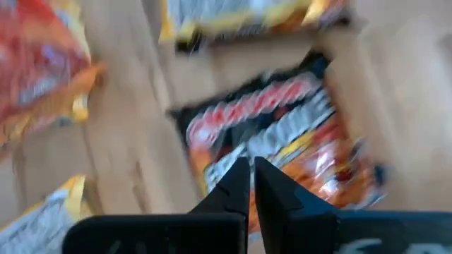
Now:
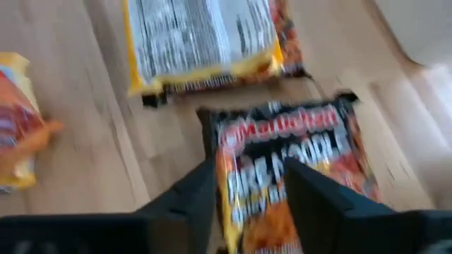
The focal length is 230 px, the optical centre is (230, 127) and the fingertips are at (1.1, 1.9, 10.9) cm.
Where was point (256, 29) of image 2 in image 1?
out of view
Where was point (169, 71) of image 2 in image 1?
[197, 16]
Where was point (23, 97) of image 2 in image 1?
[76, 41]
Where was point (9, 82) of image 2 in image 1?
[64, 26]
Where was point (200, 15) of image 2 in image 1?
out of view
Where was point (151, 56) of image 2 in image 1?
[181, 1]
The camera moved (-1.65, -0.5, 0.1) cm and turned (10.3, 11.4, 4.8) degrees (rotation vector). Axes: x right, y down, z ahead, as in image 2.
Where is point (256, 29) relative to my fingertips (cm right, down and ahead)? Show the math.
Match in image 1: out of view, so can't triangulate
Depth by eye ≈ 15.7 cm
Right of the camera = (x - centre x) * depth / focal length = (256 - 230) * 15.7 / 230 = 1.8 cm
Down from the camera = (y - centre y) * depth / focal length = (29 - 127) * 15.7 / 230 = -6.7 cm
From the fingertips = (right, down, depth) - fingertips = (1.8, -6.7, 15.7) - (1.1, 1.9, 10.9) = (0.7, -8.6, 4.8) cm
Is that point where the fingertips would close? no
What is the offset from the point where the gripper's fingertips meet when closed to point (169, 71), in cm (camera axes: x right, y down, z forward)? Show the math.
Match in image 1: (197, 16)
Lens distortion: small
Corrected for the turn = (197, 16) rotated by (-10.3, -11.4, -4.8) degrees = (145, 64)
Disparity in x = 145 - 169 = -24 px
Pixels from centre = 145 - 230 = -85 px
Depth = (focal length * move right - pixels from centre * move ahead) / disparity = (230 * (-1.65) - (-85) * 0.1) / (-24) = (-379.5 - (-8.5)) / (-24) = -371 / (-24) = 15.5 cm
Right of the camera = (x - centre x) * depth / focal length = (169 - 230) * 15.5 / 230 = -4.1 cm
Down from the camera = (y - centre y) * depth / focal length = (71 - 127) * 15.5 / 230 = -3.8 cm
From the fingertips = (right, down, depth) - fingertips = (-4.1, -3.8, 15.5) - (1.1, 1.9, 10.9) = (-5.2, -5.7, 4.6) cm
Is that point where the fingertips would close? no
